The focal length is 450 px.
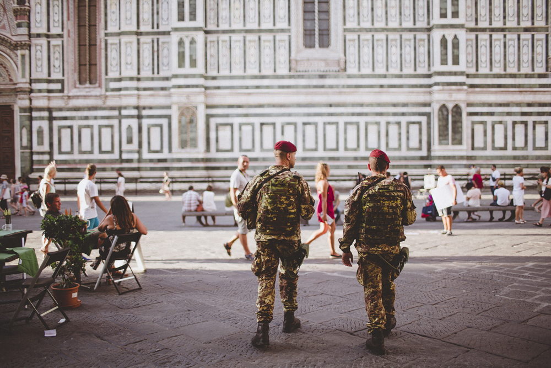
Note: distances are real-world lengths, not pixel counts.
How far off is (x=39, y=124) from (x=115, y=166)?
429 cm

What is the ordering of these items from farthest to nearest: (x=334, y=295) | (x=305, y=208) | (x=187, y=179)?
(x=187, y=179), (x=334, y=295), (x=305, y=208)

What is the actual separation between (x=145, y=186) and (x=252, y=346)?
61.2 ft

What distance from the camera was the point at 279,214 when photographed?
3633 millimetres

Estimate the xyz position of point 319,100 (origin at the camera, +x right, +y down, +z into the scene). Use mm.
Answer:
(2083, -3956, 21188)

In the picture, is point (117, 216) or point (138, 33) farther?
point (138, 33)

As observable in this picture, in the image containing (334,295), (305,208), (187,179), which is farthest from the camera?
(187,179)

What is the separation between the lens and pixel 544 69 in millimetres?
21141

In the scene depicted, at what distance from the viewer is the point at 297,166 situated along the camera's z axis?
70.0 ft

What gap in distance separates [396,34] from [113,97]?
45.4 ft

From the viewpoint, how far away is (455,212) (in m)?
12.1

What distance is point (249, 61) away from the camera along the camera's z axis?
21.2 meters

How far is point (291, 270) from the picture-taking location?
3.72 metres

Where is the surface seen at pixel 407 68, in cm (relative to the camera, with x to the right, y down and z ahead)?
(623, -544, 2105)

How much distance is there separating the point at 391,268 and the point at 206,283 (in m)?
2.79

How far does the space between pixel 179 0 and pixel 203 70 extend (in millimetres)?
3381

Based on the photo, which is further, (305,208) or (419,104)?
(419,104)

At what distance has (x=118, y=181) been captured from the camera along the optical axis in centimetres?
1766

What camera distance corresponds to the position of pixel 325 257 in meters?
7.16

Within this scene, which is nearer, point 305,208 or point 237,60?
point 305,208

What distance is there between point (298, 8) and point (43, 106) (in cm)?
1323

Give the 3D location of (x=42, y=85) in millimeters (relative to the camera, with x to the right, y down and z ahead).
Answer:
(-11322, -4797, 21672)

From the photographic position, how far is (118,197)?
5.55 metres
